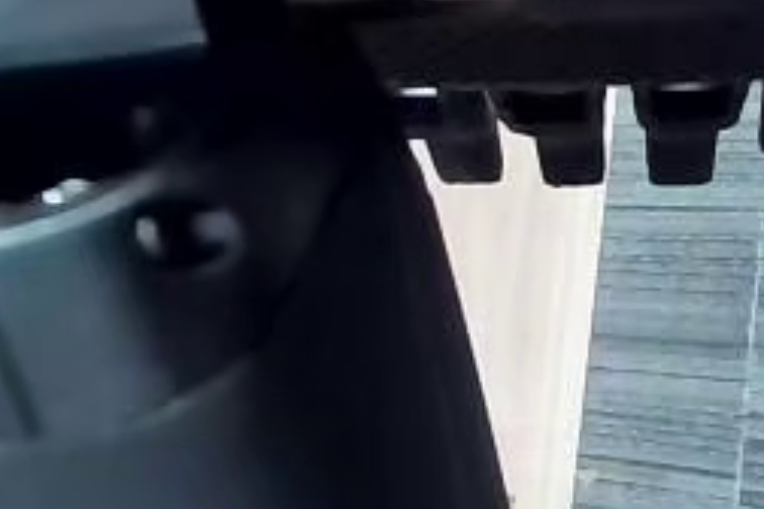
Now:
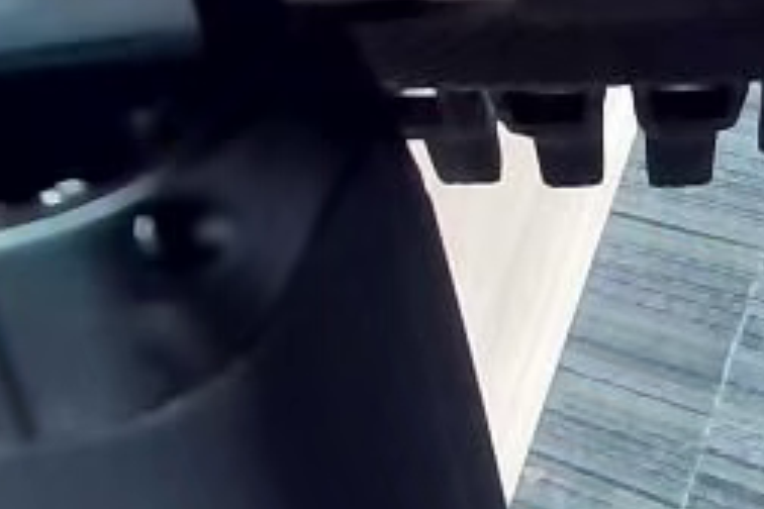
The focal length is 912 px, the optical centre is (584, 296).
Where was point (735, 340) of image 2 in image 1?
[753, 303]
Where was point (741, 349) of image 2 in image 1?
[761, 311]
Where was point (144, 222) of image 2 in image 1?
on the gripper
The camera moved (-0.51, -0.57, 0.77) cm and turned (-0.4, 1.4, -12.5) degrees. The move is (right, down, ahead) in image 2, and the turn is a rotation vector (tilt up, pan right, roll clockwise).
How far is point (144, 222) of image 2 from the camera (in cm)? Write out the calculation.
Match in image 1: it moves with the camera, so can't triangulate
Estimated depth ≈ 4.7 cm
